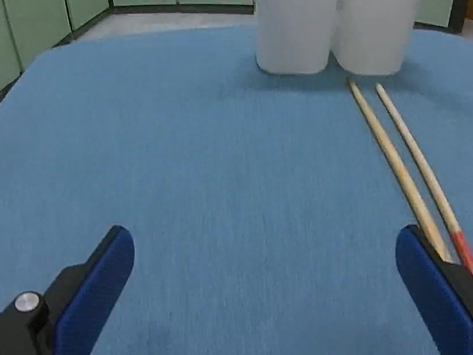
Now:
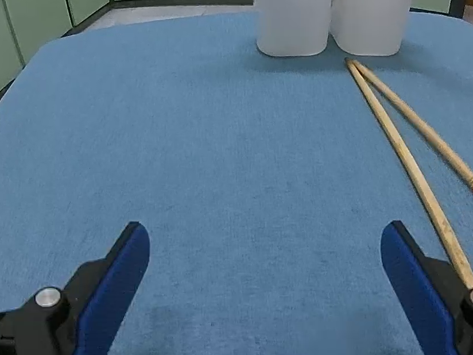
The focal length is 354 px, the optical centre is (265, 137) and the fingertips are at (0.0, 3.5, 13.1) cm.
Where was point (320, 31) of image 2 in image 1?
[320, 50]
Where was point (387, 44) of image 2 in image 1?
[388, 63]
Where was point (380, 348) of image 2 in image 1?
out of view
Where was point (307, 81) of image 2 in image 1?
[306, 100]
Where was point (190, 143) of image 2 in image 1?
[187, 162]
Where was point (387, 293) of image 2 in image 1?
[389, 311]
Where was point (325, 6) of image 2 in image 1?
[326, 24]
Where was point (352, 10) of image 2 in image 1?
[354, 28]
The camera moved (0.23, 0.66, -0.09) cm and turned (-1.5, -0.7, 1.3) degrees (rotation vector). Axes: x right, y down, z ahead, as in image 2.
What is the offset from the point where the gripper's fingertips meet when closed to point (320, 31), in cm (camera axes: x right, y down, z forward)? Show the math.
Same point in image 1: (320, 50)
Lens distortion: small
With the camera's turn undone = (320, 50) rotated by (1.5, 0.7, -1.3) degrees = (323, 39)
Disparity in y = 39 - 31 = 8 px, too small to triangulate
Depth by eye ≈ 29.9 cm
Right of the camera ≈ 4.8 cm
Down from the camera ≈ -9.2 cm
From the fingertips = (right, down, depth) - fingertips = (4.8, -9.2, 29.9) - (0.0, 3.5, 13.1) = (4.8, -12.7, 16.8) cm
If I closed now, would that point be between the fingertips? no
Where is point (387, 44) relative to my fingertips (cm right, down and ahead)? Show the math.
Same point in image 1: (388, 63)
Lens distortion: too large to triangulate
Depth by eye ≈ 30.9 cm
Right of the camera ≈ 11.5 cm
Down from the camera ≈ -8.7 cm
From the fingertips = (right, down, depth) - fingertips = (11.5, -8.7, 30.9) - (0.0, 3.5, 13.1) = (11.5, -12.2, 17.8) cm
If I closed now, would that point be between the fingertips? no
